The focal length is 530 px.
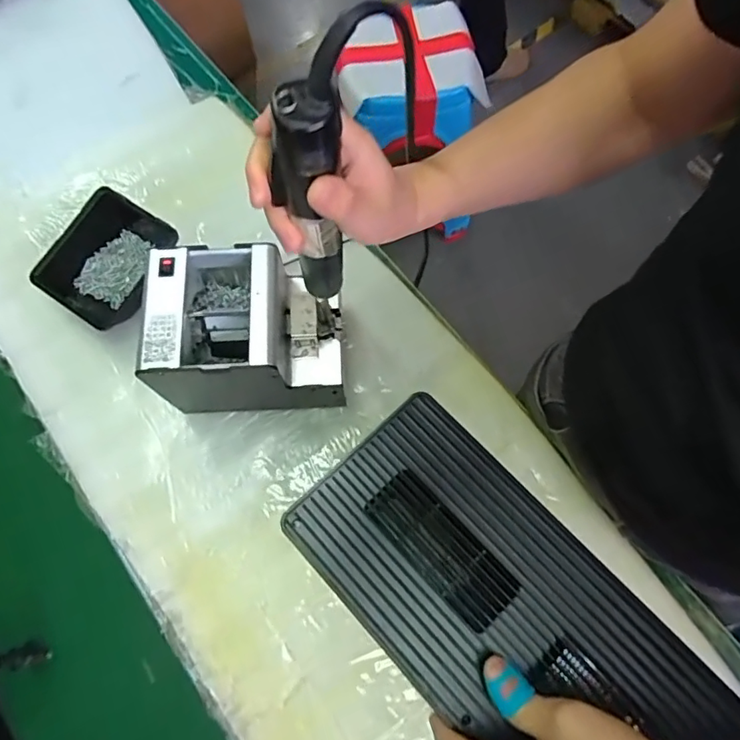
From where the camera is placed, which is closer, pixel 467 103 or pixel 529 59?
pixel 467 103

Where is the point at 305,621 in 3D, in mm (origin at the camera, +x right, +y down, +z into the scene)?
(-64, 249, 528)

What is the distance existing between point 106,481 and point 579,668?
47.7 centimetres

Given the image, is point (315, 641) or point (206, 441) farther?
point (206, 441)

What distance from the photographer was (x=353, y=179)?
0.340m

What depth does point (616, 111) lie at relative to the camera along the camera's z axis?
381 millimetres

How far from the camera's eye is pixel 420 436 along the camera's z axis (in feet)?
1.253

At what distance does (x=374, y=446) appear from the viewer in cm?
38.0

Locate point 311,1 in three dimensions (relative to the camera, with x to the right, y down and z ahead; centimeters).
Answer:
(-20.5, -130.1, 188.2)

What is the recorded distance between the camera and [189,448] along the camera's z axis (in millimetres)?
580

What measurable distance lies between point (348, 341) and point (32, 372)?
0.358 metres

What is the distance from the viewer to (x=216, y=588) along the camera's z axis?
0.529 m

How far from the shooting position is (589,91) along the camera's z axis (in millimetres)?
384

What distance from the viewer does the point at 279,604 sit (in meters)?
0.531

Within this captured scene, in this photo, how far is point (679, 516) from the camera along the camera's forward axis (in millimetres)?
399

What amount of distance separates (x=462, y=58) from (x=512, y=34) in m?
0.825

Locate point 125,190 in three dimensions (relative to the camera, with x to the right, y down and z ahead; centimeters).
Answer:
(-31.8, -23.3, 69.3)

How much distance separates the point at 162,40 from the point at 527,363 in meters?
0.734

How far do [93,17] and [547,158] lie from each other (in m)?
0.804

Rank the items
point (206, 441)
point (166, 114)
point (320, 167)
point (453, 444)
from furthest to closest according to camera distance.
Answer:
1. point (166, 114)
2. point (206, 441)
3. point (453, 444)
4. point (320, 167)

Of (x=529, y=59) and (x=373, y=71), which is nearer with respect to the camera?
(x=373, y=71)

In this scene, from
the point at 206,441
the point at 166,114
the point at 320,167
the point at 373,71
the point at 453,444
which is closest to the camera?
the point at 320,167

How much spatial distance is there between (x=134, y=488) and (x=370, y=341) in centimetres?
30.3
